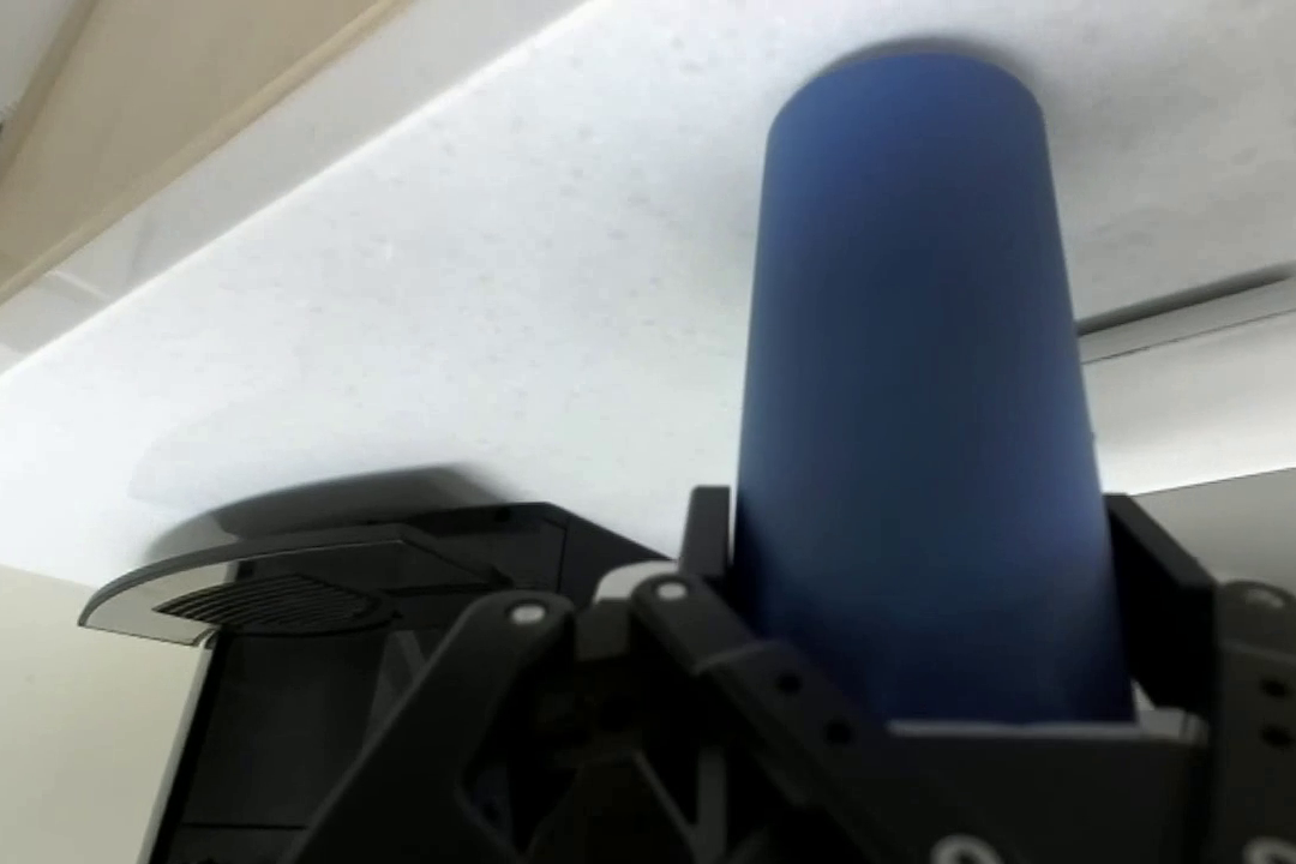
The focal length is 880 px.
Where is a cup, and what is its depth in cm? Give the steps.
Position in the image: (907, 336)
Edge pixels: (741, 425), (1081, 375)
Size in pixels = sqrt((1081 - 741)**2 + (425 - 375)**2) = 344 px
Real size ~ 5.6 cm
Depth = focal length * real size / size in pixels = 880 * 5.6 / 344 = 14.3 cm
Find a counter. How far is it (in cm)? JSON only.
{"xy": [520, 277], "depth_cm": 24.4}
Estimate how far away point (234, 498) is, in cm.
40.4
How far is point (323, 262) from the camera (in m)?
0.241
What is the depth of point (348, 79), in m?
0.215
